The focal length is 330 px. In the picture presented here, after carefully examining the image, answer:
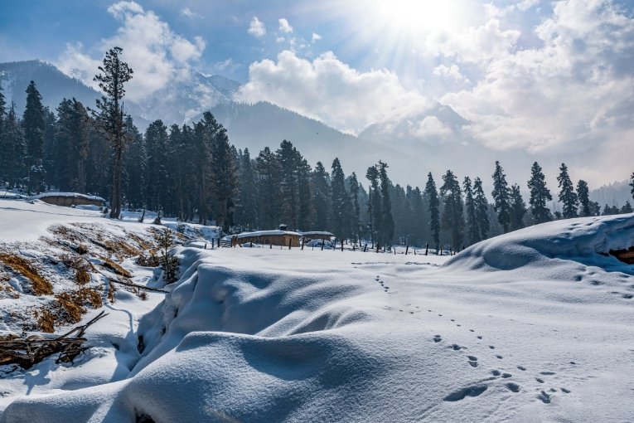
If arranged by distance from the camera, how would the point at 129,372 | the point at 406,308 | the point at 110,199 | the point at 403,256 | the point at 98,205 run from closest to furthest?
1. the point at 406,308
2. the point at 129,372
3. the point at 403,256
4. the point at 98,205
5. the point at 110,199

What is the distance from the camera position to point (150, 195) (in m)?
52.0

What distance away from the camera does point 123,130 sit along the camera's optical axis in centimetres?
2719

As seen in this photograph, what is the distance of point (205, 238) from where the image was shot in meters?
30.0

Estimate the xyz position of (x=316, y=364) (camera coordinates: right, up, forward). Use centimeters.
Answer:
(-1, -117, 255)

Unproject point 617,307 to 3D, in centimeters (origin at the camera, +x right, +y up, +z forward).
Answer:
(390, -124, 430)

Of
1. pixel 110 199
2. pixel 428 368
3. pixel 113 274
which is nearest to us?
pixel 428 368

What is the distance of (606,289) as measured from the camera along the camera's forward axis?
492 centimetres

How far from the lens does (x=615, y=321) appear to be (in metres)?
3.78

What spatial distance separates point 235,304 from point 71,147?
190ft

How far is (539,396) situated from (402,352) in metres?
0.89

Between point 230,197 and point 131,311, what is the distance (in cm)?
3157

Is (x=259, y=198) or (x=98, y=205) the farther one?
(x=259, y=198)

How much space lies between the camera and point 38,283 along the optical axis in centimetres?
830

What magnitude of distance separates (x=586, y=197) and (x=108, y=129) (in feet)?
221

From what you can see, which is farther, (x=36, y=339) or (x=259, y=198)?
(x=259, y=198)

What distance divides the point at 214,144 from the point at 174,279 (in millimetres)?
36301

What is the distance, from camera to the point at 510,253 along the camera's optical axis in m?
6.84

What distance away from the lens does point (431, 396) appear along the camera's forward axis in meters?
2.11

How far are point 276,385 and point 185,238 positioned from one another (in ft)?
83.6

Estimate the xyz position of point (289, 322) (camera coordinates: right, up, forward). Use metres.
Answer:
(-0.39, -1.56, 4.69)

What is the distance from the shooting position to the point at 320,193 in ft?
199

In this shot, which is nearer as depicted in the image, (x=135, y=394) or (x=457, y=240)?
(x=135, y=394)
